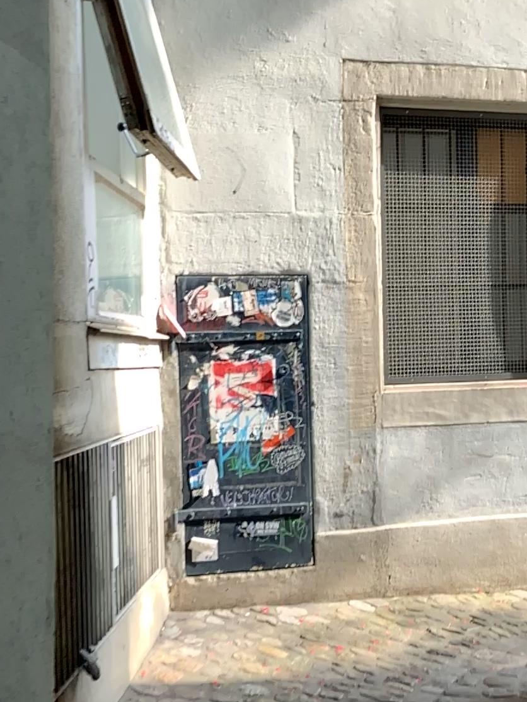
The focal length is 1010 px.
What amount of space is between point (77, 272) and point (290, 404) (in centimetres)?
160

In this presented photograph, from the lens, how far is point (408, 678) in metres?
3.44

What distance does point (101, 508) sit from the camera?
320 centimetres

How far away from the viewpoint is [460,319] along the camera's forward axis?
4.65m

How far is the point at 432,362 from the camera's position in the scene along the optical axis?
4.57m

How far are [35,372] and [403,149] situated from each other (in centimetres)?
258

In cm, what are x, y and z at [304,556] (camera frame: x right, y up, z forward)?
(18, -89, 435)

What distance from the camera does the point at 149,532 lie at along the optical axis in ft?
12.5

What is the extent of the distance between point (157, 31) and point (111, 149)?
2.95 ft

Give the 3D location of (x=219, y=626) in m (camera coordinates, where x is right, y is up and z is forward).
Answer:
(-0.17, -1.08, 3.91)

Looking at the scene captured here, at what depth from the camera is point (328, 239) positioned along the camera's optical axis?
436 cm

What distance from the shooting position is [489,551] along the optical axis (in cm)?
457

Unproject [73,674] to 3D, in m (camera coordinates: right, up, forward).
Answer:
(-0.51, -0.86, 2.66)

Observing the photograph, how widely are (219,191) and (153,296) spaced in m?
0.54

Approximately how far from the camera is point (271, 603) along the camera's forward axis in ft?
13.6

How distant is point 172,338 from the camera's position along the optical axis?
416cm
